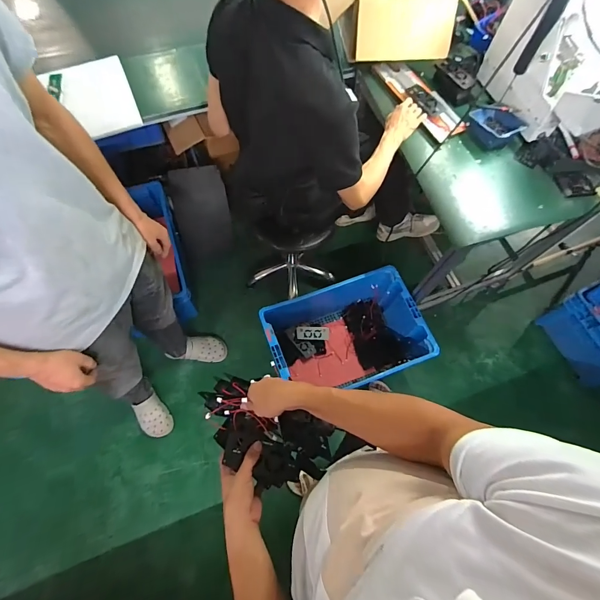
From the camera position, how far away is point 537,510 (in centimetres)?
20.4

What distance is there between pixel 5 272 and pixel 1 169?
0.481ft

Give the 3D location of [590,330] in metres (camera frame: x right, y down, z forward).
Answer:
(1.223, 0.127, 1.418)

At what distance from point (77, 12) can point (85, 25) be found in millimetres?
50

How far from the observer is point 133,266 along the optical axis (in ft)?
2.58

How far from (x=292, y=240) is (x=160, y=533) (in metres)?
1.28

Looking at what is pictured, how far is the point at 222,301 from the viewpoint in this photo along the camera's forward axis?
63.67 inches

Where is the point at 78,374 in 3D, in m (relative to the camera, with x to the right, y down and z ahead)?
(-0.456, 0.153, 0.694)

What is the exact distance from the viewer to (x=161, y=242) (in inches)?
35.45

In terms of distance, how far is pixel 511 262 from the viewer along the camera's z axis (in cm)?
163.6

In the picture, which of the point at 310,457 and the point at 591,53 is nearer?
the point at 310,457

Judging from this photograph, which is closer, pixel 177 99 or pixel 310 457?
pixel 310 457

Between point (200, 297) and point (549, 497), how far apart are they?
158.7cm

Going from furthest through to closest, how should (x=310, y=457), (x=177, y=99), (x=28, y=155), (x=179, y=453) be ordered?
1. (x=179, y=453)
2. (x=177, y=99)
3. (x=310, y=457)
4. (x=28, y=155)

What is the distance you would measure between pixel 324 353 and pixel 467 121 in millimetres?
1034

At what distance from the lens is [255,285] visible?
1.57m

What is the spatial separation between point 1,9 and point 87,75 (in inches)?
31.64

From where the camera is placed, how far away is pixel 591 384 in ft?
4.95

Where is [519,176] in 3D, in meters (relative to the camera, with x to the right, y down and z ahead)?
(0.674, -0.379, 1.035)

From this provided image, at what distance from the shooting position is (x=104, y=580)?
48.97 inches

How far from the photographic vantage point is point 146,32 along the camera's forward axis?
1717 mm

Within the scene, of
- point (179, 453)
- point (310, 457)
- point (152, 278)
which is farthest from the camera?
point (179, 453)

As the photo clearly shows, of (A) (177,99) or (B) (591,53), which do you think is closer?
(B) (591,53)
